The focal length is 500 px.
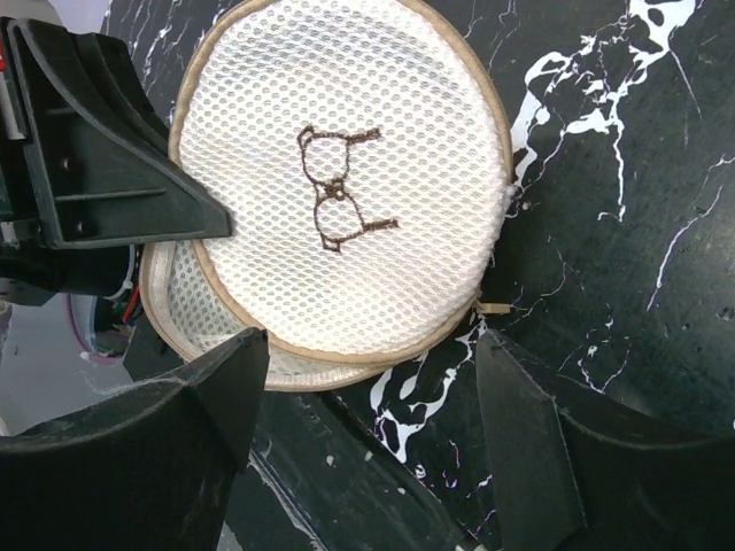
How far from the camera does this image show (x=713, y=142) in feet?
0.608

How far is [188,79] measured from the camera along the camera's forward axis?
222 mm

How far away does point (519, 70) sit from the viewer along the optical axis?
243mm

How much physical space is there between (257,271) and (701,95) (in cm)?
20.4

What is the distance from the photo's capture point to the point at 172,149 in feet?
0.772

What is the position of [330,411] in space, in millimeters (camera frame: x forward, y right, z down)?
(297, -22, 81)

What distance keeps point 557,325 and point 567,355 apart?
14 mm

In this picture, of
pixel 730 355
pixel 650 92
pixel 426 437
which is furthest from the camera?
pixel 426 437

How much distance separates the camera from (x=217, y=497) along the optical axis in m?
0.105

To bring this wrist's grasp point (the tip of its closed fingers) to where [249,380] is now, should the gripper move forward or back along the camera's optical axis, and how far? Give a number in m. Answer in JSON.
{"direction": "back", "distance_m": 0.019}

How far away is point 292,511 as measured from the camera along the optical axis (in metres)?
0.301

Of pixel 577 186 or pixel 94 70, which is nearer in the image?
pixel 577 186

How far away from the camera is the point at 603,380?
200mm

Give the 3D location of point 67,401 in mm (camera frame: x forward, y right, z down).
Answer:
(530, -312, 131)

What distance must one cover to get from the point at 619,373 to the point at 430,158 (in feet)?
0.381

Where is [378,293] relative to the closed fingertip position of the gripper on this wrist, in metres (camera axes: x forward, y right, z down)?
(0.072, 0.005, -0.011)

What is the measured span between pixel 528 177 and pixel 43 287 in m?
0.359

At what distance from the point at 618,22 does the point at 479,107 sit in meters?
0.094

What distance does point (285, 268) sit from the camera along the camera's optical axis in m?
0.235

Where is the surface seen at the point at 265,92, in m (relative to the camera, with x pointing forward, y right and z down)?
(0.211, -0.042, -0.077)

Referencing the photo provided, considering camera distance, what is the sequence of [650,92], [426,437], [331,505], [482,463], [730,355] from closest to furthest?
1. [730,355]
2. [650,92]
3. [482,463]
4. [426,437]
5. [331,505]

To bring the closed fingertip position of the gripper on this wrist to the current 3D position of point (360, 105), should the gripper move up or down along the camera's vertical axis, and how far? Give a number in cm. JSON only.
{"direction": "up", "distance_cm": 8.7}

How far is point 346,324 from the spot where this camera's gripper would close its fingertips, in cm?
8.1

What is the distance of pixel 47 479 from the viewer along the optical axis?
55mm

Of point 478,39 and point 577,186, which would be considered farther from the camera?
point 478,39
